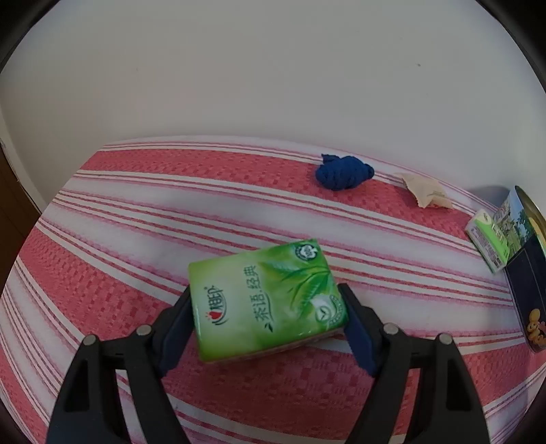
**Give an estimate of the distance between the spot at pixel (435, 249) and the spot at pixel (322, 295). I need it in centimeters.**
15 centimeters

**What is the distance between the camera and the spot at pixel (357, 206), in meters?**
0.19 meters

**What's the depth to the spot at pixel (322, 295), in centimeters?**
10 centimeters

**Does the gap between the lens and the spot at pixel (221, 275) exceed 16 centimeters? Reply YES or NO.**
NO

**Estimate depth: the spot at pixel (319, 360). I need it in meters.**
0.11 meters

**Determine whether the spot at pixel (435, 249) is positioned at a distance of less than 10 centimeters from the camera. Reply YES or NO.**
NO

